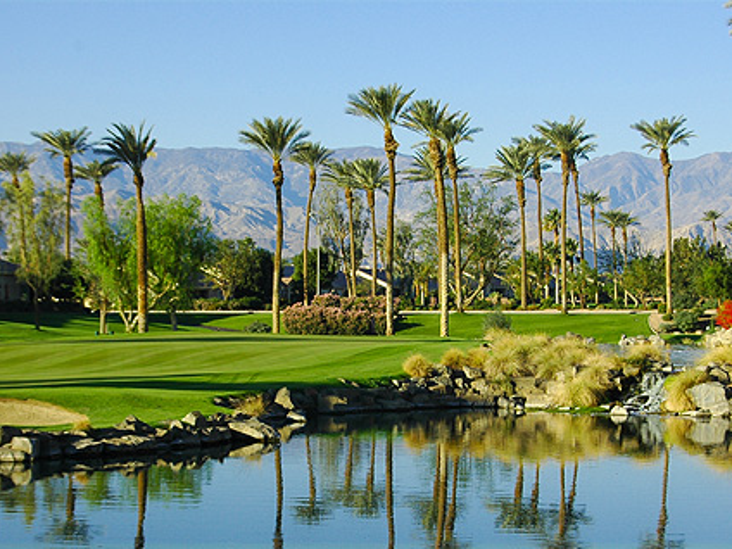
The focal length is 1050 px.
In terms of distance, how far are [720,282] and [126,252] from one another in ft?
139

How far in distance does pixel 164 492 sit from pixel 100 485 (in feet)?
4.55

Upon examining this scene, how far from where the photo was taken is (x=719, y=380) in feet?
106

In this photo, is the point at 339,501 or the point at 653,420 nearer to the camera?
the point at 339,501

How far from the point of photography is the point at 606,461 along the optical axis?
73.1ft

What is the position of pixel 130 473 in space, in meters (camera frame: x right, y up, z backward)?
(-4.58, -3.88, -20.42)

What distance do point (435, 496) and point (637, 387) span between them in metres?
17.9

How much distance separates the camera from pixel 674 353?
4402cm

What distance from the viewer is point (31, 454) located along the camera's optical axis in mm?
21336

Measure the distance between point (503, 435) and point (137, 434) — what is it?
9.26m

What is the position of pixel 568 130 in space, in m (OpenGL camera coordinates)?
(15.12, 10.74, -78.04)

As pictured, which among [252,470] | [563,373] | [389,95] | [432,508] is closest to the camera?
[432,508]

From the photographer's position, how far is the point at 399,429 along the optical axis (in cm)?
2835

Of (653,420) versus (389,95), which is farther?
(389,95)

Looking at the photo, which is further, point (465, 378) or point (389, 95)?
point (389, 95)

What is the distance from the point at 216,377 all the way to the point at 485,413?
8469 mm

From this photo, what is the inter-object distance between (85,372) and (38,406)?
9306 millimetres

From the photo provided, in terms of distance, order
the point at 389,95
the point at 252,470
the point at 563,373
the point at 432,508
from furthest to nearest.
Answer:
the point at 389,95
the point at 563,373
the point at 252,470
the point at 432,508

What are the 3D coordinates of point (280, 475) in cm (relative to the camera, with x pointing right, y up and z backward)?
(-168, -396, -2067)

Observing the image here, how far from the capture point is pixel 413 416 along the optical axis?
31.5 meters

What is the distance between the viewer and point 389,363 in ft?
123

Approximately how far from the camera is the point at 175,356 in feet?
132

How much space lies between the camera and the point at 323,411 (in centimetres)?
3140
